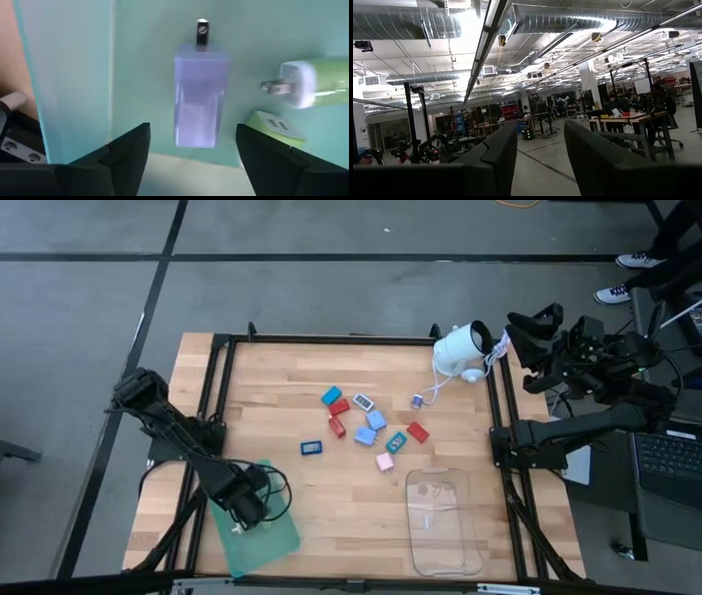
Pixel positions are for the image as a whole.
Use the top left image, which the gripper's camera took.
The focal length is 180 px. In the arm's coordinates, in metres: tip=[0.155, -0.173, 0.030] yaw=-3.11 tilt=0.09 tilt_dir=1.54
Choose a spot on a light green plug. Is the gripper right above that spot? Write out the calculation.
Light green plug: at (315, 81)
Where the gripper would land: (192, 129)
Error right in the image: about 0.076 m
Error up in the image: about 0.028 m
Image right, in the arm's axes = (cos(yaw), sin(yaw)) = (cos(-3.11), sin(-3.11)) = (-1.000, -0.032)
Image up, in the arm's axes = (-sin(yaw), cos(yaw)) = (0.032, -1.000)
Move = error right * image right + error up * image up = 0.076 * (-1.000, -0.032) + 0.028 * (0.032, -1.000) = (-0.075, -0.030) m
Target = tip + move = (0.155, -0.173) + (-0.075, -0.030) = (0.080, -0.203) m
Distance to move = sqrt((-0.075)^2 + (-0.030)^2) = 0.081 m
Lined up (within 0.02 m)? 0.081 >= 0.02, so no
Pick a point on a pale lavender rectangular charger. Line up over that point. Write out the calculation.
Pale lavender rectangular charger: at (199, 95)
Where the gripper would land: (192, 129)
Error right in the image: about 0.003 m
Error up in the image: about 0.024 m
Image right, in the arm's axes = (cos(yaw), sin(yaw)) = (cos(-3.11), sin(-3.11)) = (-1.000, -0.032)
Image up, in the arm's axes = (-sin(yaw), cos(yaw)) = (0.032, -1.000)
Move = error right * image right + error up * image up = 0.003 * (-1.000, -0.032) + 0.024 * (0.032, -1.000) = (-0.002, -0.024) m
Target = tip + move = (0.155, -0.173) + (-0.002, -0.024) = (0.153, -0.197) m
Distance to move = sqrt((-0.002)^2 + (-0.024)^2) = 0.024 m
Lined up before moving (within 0.02 m)? 0.024 >= 0.02, so no
